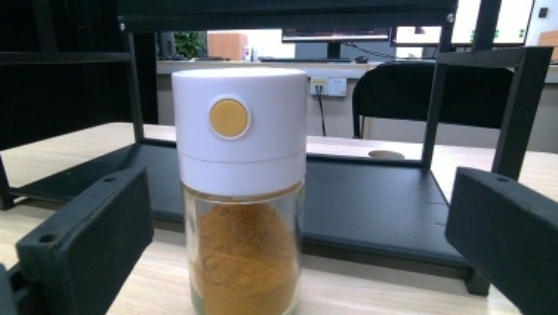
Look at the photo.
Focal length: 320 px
- the spot at [540, 219] range from camera: 7 cm
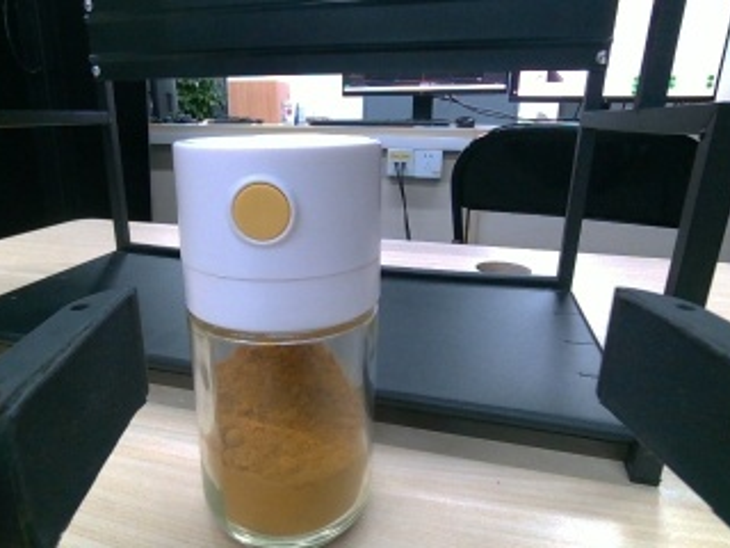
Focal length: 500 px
- the spot at [550, 457] range from camera: 25 cm
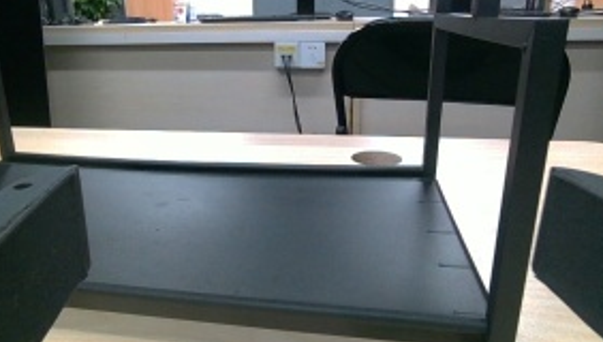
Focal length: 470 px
- the spot at [437, 291] range from camera: 26 cm
